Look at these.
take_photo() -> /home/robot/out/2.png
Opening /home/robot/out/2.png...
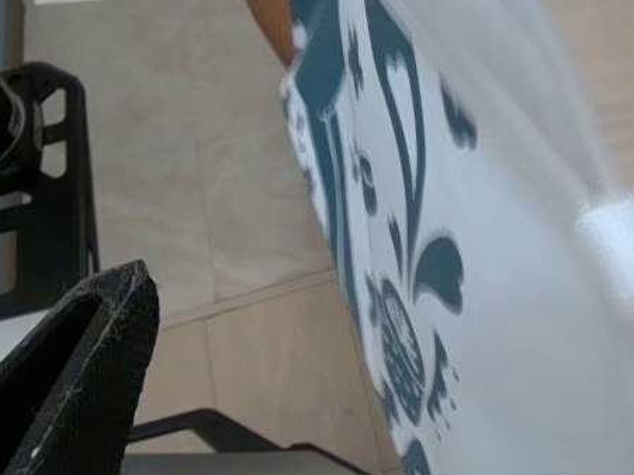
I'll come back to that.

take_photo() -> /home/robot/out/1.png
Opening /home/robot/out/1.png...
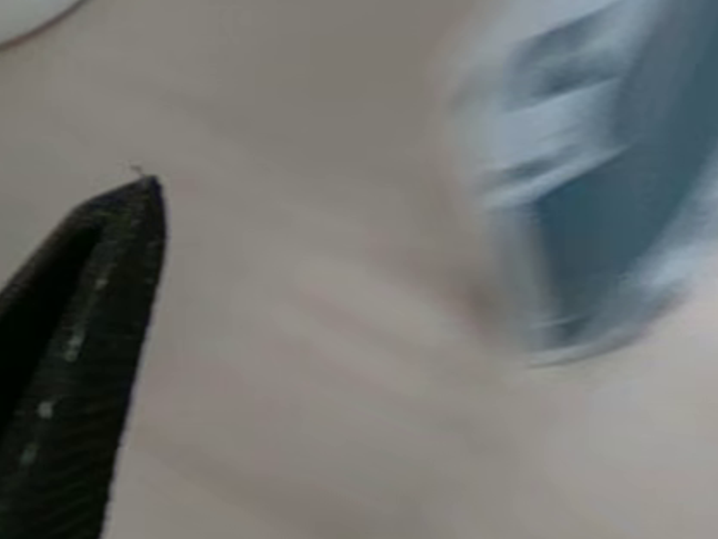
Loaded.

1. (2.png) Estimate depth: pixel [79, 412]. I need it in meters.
It's 0.09 m away.
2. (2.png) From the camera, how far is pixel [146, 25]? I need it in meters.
1.80 m.
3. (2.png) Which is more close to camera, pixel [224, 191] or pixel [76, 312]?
Pixel [76, 312] is closest.
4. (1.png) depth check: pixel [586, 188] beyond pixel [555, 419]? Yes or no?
no
